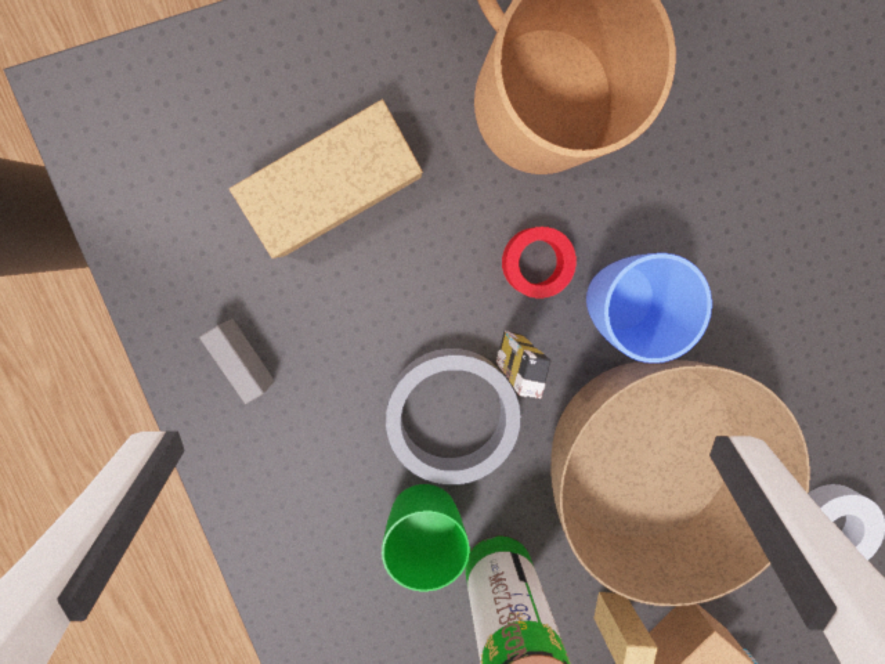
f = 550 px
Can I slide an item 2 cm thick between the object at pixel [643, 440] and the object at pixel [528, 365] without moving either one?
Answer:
Yes.
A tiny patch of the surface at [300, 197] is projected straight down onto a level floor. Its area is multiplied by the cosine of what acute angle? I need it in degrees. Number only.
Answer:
0
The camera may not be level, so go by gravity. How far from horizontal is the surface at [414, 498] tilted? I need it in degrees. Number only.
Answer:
85
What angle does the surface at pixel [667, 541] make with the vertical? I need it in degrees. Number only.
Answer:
15
